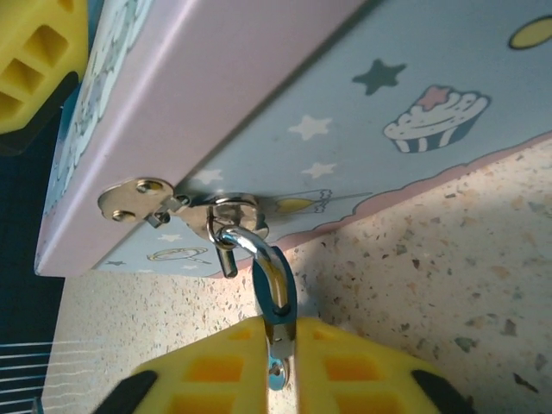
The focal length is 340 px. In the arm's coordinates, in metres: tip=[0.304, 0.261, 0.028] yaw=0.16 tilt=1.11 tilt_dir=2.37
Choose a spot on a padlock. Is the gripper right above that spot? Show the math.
Padlock: pixel (283, 304)
Spot straight below the gripper: (282, 335)
Gap right in the image ≈ 0.008 m
Gap up in the image ≈ 0.007 m
Image right, in the arm's axes = (cos(yaw), sin(yaw)) = (cos(0.16), sin(0.16)) = (0.987, 0.159)
Image up, in the arm's axes = (-sin(yaw), cos(yaw)) = (-0.159, 0.987)
Move = gap right · image right + gap up · image up = 0.008 · (0.987, 0.159) + 0.007 · (-0.159, 0.987) = (0.007, 0.008) m
New position = tip + move = (0.304, 0.261) + (0.007, 0.008) = (0.311, 0.269) m
Length of the move = √(0.007² + 0.008²) = 0.011 m
Lined up (within 0.02 m)? 0.011 < 0.02, so yes
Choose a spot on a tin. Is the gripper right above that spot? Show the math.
Tin: pixel (431, 172)
Spot straight below the gripper: (282, 335)
Gap right in the image ≈ 0.044 m
Gap up in the image ≈ 0.035 m
Image right, in the arm's axes = (cos(yaw), sin(yaw)) = (cos(0.16), sin(0.16)) = (0.987, 0.159)
Image up, in the arm's axes = (-sin(yaw), cos(yaw)) = (-0.159, 0.987)
Move = gap right · image right + gap up · image up = 0.044 · (0.987, 0.159) + 0.035 · (-0.159, 0.987) = (0.038, 0.042) m
New position = tip + move = (0.304, 0.261) + (0.038, 0.042) = (0.342, 0.303) m
Length of the move = √(0.038² + 0.042²) = 0.057 m
Lined up (within 0.02 m)? 0.057 ≥ 0.02, so no
